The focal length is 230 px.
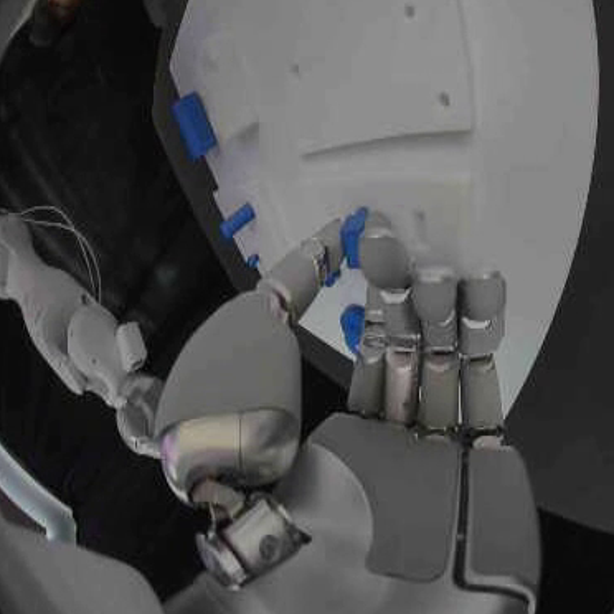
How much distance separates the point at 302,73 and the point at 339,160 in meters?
0.05

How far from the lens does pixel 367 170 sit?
0.12 meters

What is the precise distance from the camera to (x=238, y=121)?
0.491ft

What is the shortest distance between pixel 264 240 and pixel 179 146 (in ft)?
1.10

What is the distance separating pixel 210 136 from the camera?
0.715 ft

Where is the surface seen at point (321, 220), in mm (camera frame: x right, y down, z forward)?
(10, -53, 165)

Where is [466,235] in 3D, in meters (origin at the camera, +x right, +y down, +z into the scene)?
(0.074, -0.027, 0.085)

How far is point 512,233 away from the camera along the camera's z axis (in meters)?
0.07

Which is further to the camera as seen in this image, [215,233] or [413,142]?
[215,233]

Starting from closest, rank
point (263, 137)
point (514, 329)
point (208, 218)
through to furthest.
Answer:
1. point (514, 329)
2. point (263, 137)
3. point (208, 218)

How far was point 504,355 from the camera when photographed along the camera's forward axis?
10.9cm

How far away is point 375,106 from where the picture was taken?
0.08m

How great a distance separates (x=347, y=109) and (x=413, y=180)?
0.146 feet

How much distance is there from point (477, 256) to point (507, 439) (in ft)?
0.61

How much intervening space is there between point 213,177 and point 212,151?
0.231 ft

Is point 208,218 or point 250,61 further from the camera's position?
point 208,218

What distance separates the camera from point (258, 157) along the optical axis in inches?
7.44

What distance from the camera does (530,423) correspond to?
123mm

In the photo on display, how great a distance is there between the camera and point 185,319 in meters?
1.05

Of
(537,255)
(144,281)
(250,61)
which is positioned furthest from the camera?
(144,281)

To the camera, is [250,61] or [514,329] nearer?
[514,329]

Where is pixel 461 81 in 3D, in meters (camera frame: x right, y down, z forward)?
(0.053, -0.066, 0.050)

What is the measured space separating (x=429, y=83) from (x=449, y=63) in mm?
11
